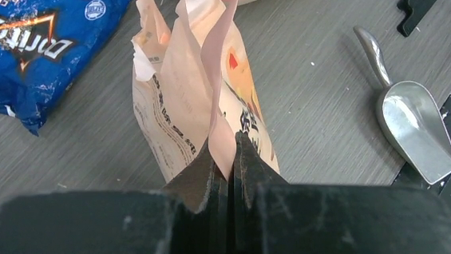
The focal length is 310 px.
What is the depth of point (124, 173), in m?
0.395
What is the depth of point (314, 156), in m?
0.427
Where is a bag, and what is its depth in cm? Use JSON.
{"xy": [195, 95], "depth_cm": 15.8}
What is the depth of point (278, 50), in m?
0.452
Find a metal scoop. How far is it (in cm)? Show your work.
Position in the image: (409, 119)
Edge pixels: (366, 30), (440, 179)
Size in the image = √((440 - 366)² + (179 - 30)²) = 166 px
True size ≈ 22.1 cm
Depth = focal length × true size / size in the image = 310 × 22.1 / 166 = 41.3 cm
